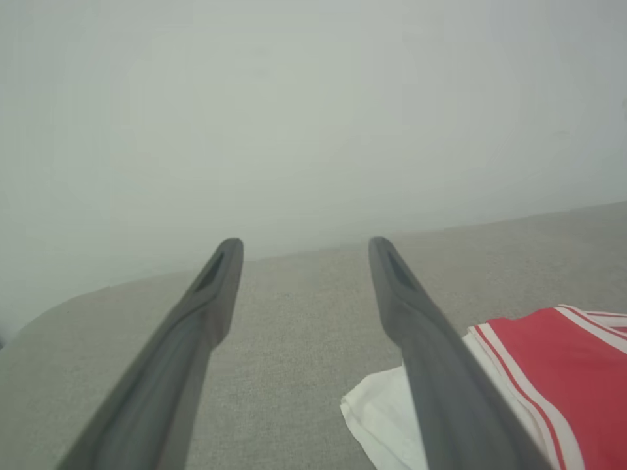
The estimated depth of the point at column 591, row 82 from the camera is 22.4 inches.
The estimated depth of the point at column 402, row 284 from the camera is 3.2 inches.
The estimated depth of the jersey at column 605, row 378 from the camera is 8.5 inches.
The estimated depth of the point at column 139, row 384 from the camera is 2.5 inches.
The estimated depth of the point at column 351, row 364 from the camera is 10.6 inches.
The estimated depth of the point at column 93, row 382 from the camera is 11.8 inches.
